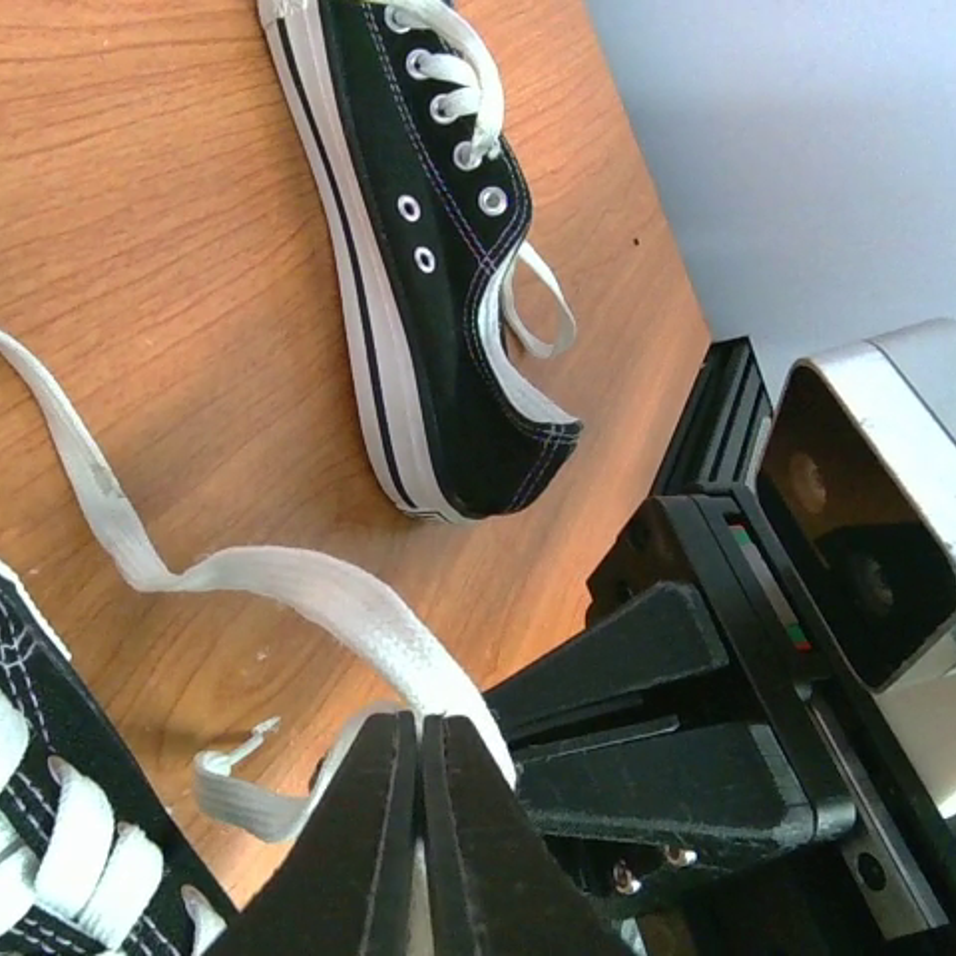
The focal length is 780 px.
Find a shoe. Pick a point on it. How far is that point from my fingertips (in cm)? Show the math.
Where the fingertips would meet: pixel (420, 762), depth ≈ 9.5 cm
Shoe: pixel (393, 88), depth ≈ 25.8 cm
Forward = object depth − fingertip depth = 25.8 − 9.5 = 16.3 cm
Right of the fingertips ≈ -0.8 cm
Down from the fingertips ≈ -16.5 cm
Total distance = √(forward² + right² + down²) = √(16.3² + (-0.8)² + (-16.5)²) = 23.2 cm
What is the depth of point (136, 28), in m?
0.222
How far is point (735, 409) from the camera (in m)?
0.596
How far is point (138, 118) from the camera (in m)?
0.218
